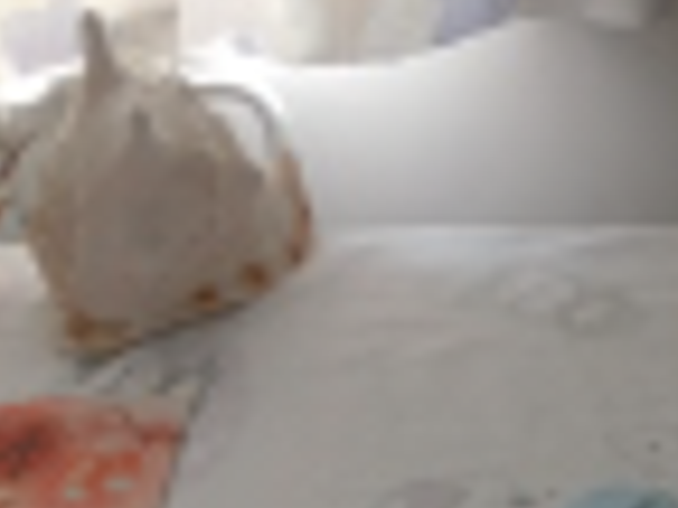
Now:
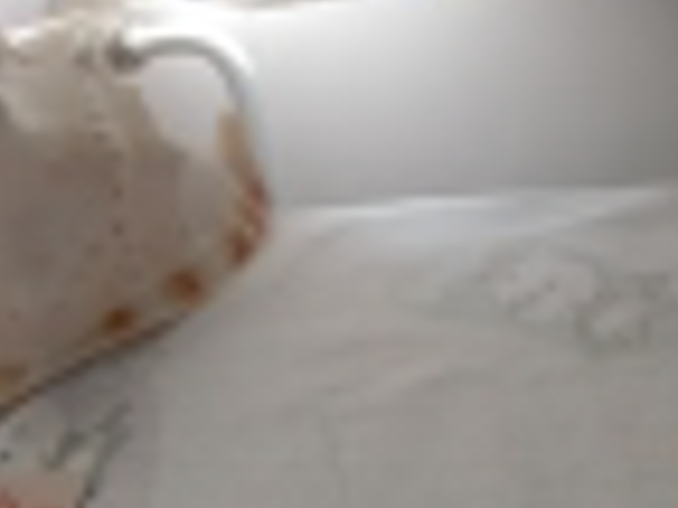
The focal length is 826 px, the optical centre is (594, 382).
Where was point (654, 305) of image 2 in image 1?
[617, 306]
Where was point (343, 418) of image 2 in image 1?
[392, 367]
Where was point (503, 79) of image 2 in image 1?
[496, 141]
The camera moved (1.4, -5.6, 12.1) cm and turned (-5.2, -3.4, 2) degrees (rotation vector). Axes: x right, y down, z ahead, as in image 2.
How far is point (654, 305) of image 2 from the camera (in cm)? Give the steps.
Same point in image 1: (617, 306)
Lens distortion: small
Without the rotation = (617, 306) rotated by (5.2, 3.4, -2) degrees = (663, 228)
Shift in y = 228 - 305 = -77 px
Pixels from centre = 228 - 382 = -154 px
Depth = (focal length * move down - pixels from centre * move ahead) / shift = (826 * (-5.6) - (-154) * 12.1) / (-77) = (-4625.6 - (-1863.4)) / (-77) = -2762.2 / (-77) = 35.9 cm
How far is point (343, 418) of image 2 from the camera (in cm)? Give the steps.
Same point in image 1: (392, 367)
Lens distortion: too large to triangulate
Depth: about 29.8 cm
